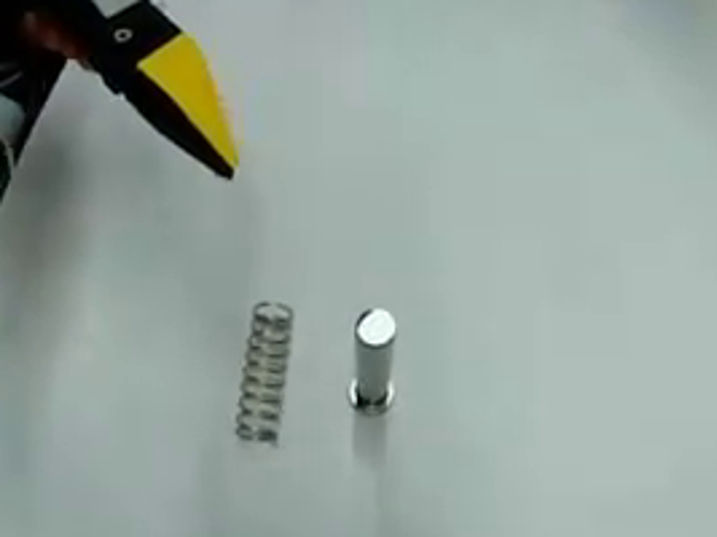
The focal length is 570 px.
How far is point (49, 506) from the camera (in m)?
0.19
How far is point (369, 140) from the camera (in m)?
0.27
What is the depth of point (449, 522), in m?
0.20
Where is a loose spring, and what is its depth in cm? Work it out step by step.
Pixel: (267, 374)
Edge pixels: (255, 444), (275, 303)
Size in pixels = √((275 - 255)² + (444 - 303)²) = 142 px
Real size ≈ 5.6 cm
Depth = focal length × real size / size in pixels = 570 × 5.6 / 142 = 22.5 cm
